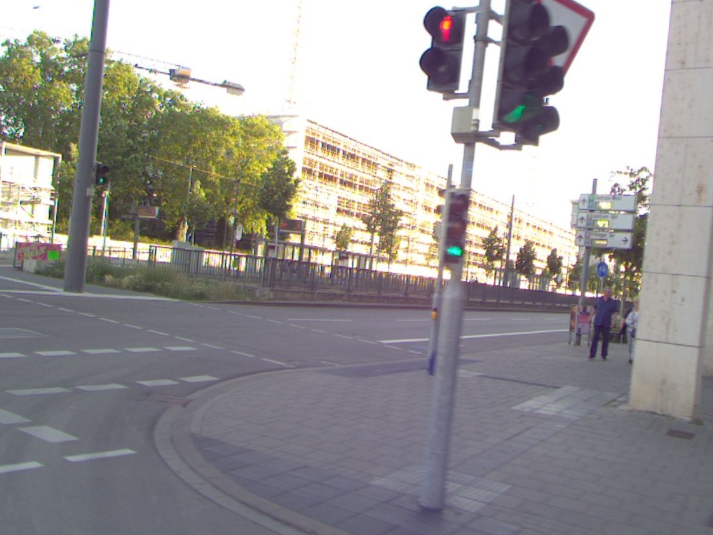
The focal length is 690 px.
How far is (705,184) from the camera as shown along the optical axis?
9.01 m

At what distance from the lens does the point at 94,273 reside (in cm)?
2364

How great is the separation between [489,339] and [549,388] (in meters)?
10.4

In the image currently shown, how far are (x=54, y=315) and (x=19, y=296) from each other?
3.09 meters

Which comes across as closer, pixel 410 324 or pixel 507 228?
pixel 410 324

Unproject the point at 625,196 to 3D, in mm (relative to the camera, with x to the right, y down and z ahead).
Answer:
(8304, -2107, 20868)

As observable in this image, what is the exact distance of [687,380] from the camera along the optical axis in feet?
29.5

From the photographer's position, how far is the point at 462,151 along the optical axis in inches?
186

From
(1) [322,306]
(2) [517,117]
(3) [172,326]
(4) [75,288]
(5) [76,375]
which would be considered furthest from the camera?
(1) [322,306]

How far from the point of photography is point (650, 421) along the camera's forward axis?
341 inches

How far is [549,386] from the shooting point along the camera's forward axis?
11121 millimetres

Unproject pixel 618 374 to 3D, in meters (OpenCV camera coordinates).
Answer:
(5.24, 2.06, 13.42)

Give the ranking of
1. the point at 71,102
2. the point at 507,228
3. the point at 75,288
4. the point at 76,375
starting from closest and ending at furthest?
the point at 76,375
the point at 75,288
the point at 507,228
the point at 71,102

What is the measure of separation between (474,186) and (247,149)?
76.7 m

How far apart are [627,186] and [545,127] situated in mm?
22966

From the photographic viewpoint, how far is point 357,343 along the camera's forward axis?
1528 centimetres

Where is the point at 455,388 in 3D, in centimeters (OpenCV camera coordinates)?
(68, 79, 465)

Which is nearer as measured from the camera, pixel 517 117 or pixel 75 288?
pixel 517 117

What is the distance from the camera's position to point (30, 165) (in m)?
62.2

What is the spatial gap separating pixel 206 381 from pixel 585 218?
16.0 m

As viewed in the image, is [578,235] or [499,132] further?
[578,235]

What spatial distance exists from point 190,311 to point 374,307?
12.1 m

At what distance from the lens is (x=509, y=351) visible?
17.5m
